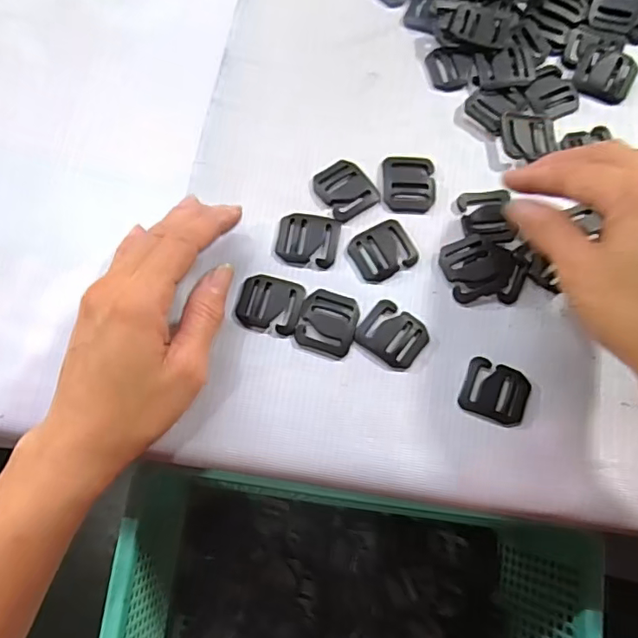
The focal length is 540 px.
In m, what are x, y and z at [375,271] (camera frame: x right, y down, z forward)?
(0.031, -0.026, 0.312)

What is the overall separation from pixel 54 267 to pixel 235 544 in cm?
23.8

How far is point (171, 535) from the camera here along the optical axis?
1.317 feet

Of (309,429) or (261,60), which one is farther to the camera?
(261,60)

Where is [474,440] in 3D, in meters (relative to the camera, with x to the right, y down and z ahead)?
(0.081, 0.064, 0.285)

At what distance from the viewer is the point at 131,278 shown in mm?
240

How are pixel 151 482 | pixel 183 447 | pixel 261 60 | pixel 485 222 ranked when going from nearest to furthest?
pixel 183 447 → pixel 485 222 → pixel 261 60 → pixel 151 482

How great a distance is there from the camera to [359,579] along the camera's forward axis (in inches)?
15.62

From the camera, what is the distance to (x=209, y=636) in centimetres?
37.7

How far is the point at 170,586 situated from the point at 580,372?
0.324 metres

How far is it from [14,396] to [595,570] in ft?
1.187

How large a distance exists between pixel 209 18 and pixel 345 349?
0.239 metres

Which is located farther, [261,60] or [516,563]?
[516,563]

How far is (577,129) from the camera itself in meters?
0.351

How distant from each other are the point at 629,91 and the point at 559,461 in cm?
23.9

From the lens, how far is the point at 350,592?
1.294 ft

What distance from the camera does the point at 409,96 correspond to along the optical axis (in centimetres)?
35.7

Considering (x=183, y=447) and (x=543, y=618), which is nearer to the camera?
(x=183, y=447)

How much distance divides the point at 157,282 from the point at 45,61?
0.695ft

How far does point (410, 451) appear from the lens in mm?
281

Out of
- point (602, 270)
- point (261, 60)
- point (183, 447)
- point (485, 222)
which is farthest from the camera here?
point (261, 60)

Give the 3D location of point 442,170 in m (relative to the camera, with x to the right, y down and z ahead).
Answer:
(0.073, -0.087, 0.339)

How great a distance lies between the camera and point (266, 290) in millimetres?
301
